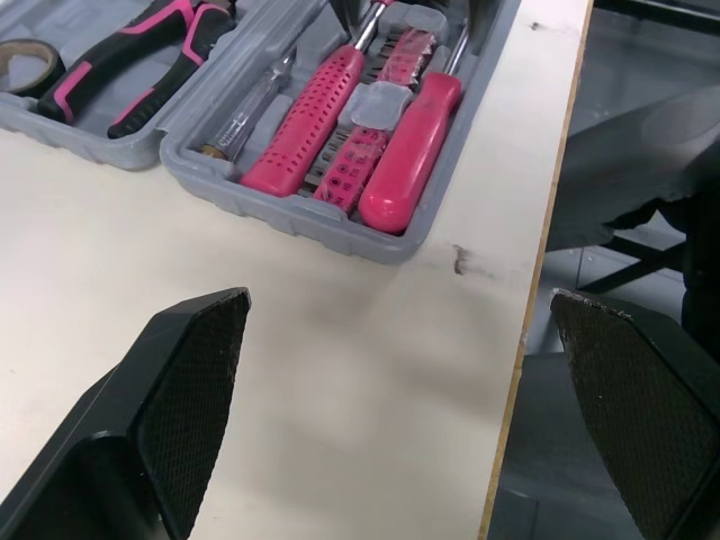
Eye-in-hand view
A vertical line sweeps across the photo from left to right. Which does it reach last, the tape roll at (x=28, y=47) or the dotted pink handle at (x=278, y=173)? the dotted pink handle
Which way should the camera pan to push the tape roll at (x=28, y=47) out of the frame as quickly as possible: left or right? right
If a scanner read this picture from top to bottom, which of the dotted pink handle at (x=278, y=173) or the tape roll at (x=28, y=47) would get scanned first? the tape roll
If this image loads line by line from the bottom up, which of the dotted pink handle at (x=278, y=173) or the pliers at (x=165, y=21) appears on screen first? the dotted pink handle
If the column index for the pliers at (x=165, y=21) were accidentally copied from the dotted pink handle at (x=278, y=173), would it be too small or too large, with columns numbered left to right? too large
